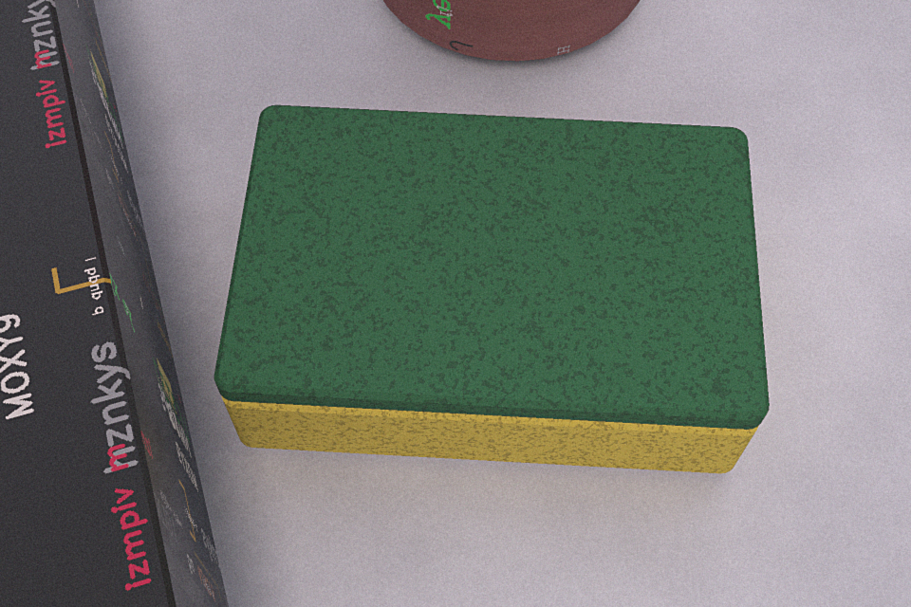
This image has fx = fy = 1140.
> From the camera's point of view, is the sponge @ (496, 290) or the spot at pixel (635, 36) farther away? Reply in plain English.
Of the spot at pixel (635, 36) and the sponge @ (496, 290), the more remote from the camera is the spot at pixel (635, 36).
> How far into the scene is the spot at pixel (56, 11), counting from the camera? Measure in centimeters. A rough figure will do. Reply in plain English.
Looking through the camera, the spot at pixel (56, 11) is about 19 centimeters away.
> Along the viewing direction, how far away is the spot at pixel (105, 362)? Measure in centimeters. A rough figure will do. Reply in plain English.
From where the picture was taken, the spot at pixel (105, 362) is about 16 centimeters away.
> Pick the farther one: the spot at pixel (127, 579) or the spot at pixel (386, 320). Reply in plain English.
Measured from the camera, the farther of the spot at pixel (127, 579) and the spot at pixel (386, 320) is the spot at pixel (386, 320).
